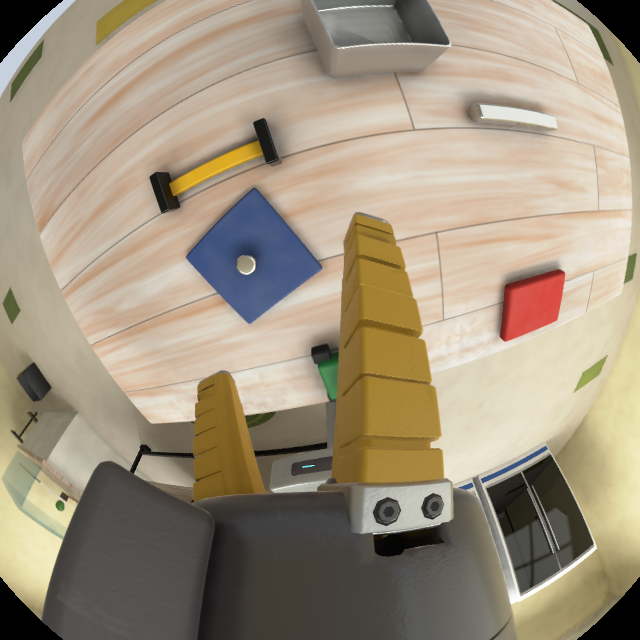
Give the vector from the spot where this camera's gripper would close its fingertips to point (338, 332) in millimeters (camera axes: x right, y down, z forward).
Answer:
(25, -2, 225)

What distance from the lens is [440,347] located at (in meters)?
0.383

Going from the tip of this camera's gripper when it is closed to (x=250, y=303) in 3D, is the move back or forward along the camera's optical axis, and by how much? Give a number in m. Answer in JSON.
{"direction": "forward", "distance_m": 0.191}

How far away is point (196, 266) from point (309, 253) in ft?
0.510

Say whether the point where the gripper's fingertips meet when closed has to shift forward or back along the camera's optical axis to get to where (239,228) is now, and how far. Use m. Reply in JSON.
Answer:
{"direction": "forward", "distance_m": 0.141}

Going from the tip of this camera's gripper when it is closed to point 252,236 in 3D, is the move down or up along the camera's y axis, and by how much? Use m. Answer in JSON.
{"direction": "up", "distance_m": 0.123}

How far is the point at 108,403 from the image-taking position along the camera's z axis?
1716mm

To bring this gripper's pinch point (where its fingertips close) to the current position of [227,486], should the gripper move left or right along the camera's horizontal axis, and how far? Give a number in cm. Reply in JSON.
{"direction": "left", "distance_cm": 3.6}

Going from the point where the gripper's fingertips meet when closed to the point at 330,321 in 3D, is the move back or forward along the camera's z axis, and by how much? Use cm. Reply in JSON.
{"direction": "forward", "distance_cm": 21.6}

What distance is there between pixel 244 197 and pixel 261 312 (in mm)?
156

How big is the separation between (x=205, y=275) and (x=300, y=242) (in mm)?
138

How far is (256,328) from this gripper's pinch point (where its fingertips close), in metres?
0.241

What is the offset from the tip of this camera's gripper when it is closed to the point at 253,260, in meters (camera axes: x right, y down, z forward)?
(-0.083, -0.092, 0.145)

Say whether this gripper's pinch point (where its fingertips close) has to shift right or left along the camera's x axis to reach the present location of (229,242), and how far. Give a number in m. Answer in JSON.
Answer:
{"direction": "left", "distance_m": 0.118}

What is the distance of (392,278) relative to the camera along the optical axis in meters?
0.068

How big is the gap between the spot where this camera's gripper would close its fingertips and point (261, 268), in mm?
204

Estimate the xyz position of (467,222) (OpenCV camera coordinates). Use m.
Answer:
(0.205, -0.135, 0.283)

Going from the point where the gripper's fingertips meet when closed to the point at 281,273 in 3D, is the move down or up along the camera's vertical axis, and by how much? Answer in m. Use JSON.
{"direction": "up", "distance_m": 0.080}

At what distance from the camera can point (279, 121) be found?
22.4cm

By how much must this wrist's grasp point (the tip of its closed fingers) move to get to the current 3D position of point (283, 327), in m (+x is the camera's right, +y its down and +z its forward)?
(-0.056, -0.009, 0.220)
